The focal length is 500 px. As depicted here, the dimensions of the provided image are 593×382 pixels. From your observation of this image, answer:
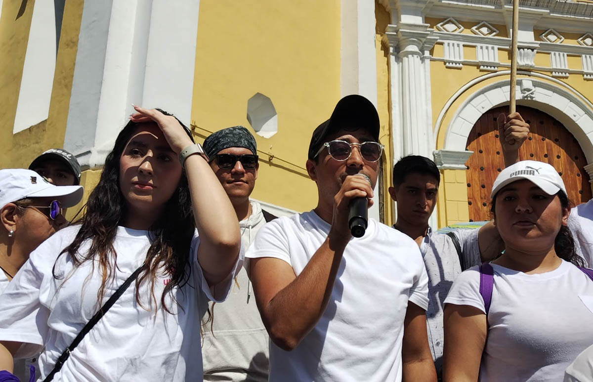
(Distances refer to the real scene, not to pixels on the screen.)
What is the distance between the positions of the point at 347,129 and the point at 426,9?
6994 millimetres

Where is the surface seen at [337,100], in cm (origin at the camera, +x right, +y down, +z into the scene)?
(58, -128, 705)

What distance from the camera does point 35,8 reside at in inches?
251

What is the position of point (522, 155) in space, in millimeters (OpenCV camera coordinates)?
(3610, -569, 8000)

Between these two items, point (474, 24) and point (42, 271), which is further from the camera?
point (474, 24)

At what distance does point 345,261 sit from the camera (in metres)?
1.72

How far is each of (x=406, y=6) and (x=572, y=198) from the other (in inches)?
160

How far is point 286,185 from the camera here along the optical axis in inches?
245

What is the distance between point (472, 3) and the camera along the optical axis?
8227 mm

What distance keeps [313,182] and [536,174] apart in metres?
4.67

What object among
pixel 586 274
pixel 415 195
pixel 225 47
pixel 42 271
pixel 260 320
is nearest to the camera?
pixel 42 271

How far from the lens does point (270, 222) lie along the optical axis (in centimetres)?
183

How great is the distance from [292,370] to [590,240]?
1.74 m

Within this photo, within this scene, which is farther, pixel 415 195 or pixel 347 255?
pixel 415 195

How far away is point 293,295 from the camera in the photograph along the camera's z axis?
1.48 m

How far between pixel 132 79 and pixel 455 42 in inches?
223

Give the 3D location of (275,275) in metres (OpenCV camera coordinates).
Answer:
(-0.07, 0.27, 1.62)

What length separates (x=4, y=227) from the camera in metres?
2.16

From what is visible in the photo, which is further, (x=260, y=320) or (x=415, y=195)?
(x=415, y=195)

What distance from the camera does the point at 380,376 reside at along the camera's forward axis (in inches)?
61.9

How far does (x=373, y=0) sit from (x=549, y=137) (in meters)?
3.72

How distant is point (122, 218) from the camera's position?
73.5 inches

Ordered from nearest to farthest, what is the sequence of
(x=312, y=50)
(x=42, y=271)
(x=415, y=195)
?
1. (x=42, y=271)
2. (x=415, y=195)
3. (x=312, y=50)
